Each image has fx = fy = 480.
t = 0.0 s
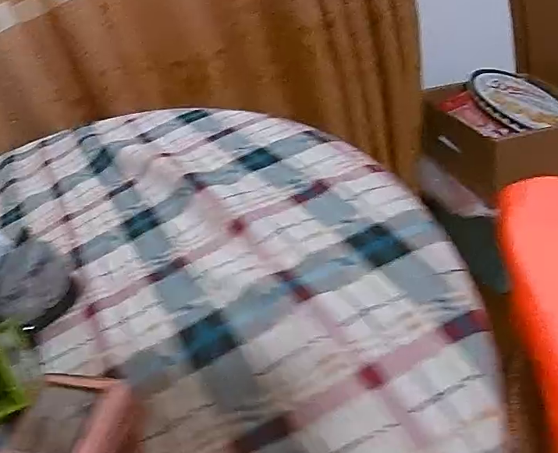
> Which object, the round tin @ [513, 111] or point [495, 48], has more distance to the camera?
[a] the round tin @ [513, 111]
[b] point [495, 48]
[b] point [495, 48]
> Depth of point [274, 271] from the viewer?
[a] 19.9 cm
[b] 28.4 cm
[a] 19.9 cm
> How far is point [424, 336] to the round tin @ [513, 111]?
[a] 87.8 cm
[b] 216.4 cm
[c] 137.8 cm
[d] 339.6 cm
[a] 87.8 cm
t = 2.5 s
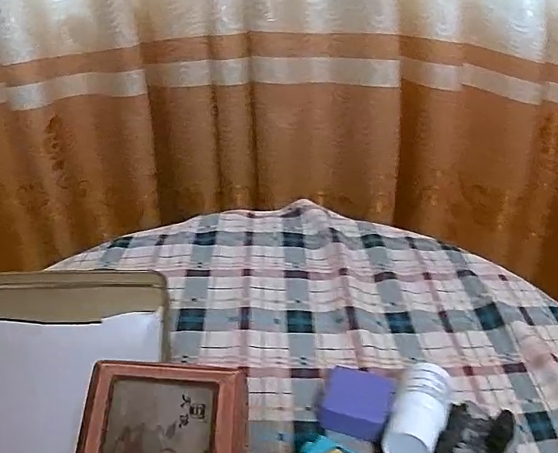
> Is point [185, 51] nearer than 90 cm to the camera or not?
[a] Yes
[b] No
[a] Yes
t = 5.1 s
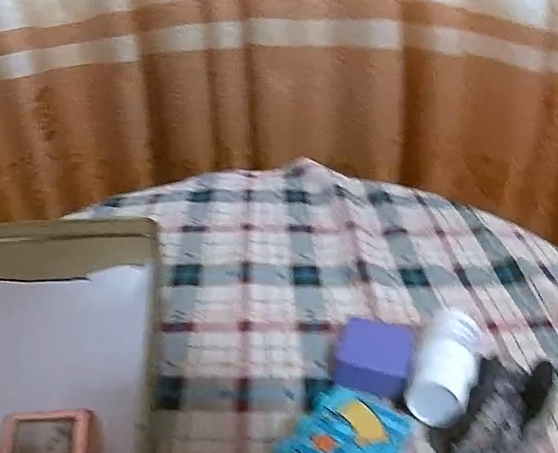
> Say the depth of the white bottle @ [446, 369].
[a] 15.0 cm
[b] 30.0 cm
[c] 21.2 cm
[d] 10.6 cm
[c] 21.2 cm
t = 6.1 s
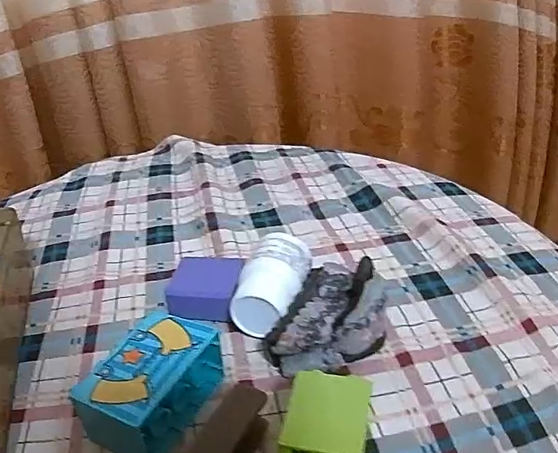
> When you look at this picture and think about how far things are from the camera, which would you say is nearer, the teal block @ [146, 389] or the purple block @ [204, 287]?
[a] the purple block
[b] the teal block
[b] the teal block
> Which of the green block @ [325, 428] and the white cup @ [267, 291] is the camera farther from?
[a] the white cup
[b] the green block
[a] the white cup
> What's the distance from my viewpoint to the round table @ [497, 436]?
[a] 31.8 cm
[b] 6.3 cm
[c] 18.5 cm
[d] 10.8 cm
[c] 18.5 cm
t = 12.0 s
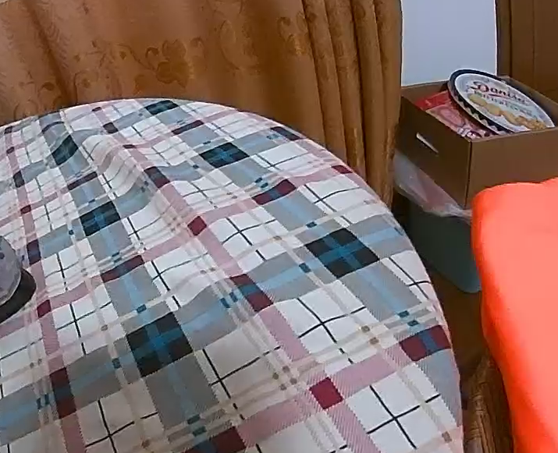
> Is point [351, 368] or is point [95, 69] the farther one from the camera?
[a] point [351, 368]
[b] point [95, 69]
[b] point [95, 69]
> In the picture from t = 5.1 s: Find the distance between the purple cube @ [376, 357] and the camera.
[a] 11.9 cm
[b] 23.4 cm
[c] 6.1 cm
[b] 23.4 cm
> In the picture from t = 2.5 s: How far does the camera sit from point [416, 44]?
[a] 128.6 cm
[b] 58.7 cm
[b] 58.7 cm
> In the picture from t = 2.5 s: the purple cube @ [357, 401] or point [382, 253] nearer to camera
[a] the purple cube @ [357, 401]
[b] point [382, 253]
[a] the purple cube @ [357, 401]
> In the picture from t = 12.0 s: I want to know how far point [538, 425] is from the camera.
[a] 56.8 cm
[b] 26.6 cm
[b] 26.6 cm
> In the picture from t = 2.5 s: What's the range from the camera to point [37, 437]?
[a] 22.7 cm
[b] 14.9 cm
[a] 22.7 cm
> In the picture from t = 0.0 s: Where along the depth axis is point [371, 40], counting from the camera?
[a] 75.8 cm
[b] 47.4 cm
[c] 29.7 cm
[a] 75.8 cm
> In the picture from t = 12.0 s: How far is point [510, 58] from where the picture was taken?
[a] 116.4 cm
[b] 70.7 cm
[a] 116.4 cm
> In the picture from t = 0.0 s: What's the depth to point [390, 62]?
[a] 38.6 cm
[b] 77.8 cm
[b] 77.8 cm
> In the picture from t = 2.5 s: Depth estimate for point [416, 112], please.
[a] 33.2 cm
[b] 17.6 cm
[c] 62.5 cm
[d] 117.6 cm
[c] 62.5 cm
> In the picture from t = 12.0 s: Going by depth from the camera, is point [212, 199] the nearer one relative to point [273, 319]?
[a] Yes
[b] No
[b] No
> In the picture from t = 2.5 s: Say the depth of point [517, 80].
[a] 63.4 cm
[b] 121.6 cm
[a] 63.4 cm
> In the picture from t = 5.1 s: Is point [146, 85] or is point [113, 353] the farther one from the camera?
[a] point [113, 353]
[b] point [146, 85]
[b] point [146, 85]
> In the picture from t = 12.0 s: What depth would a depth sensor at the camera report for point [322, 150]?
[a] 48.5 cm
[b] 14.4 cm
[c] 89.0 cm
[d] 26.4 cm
[d] 26.4 cm
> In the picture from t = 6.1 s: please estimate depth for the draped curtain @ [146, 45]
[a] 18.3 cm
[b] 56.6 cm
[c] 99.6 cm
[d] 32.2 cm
[b] 56.6 cm
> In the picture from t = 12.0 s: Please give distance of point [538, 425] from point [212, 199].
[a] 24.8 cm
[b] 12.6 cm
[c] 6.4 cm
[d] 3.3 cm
[a] 24.8 cm
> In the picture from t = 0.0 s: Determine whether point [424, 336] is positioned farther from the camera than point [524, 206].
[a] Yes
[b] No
[b] No
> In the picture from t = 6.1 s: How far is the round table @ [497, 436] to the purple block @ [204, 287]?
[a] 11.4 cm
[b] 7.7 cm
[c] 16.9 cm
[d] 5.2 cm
[c] 16.9 cm
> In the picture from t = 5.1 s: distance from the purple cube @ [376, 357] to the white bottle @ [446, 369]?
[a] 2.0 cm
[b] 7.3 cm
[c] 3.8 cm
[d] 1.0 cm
[c] 3.8 cm
